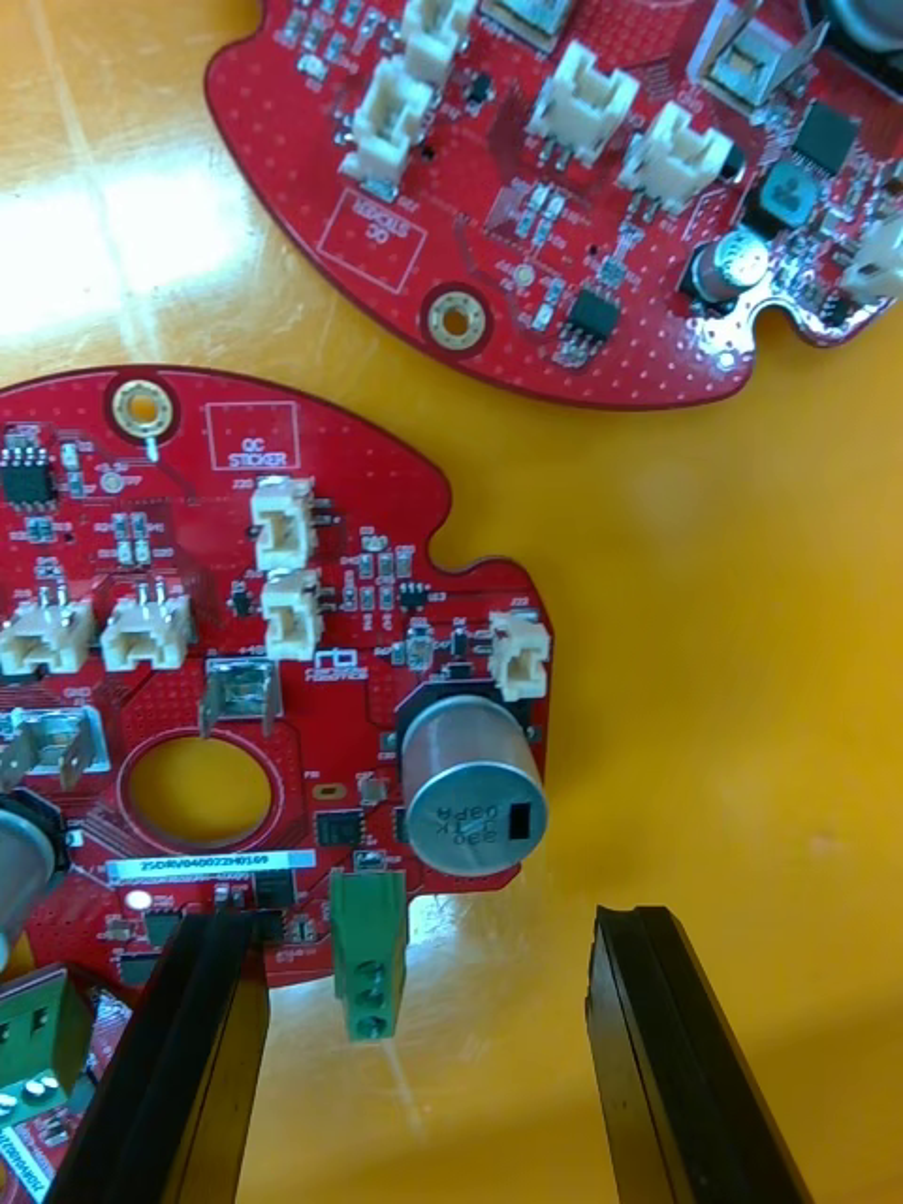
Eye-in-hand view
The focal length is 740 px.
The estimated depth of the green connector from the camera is 10 centimetres.
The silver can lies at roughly 8 centimetres from the camera.
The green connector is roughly 1 centimetre across.
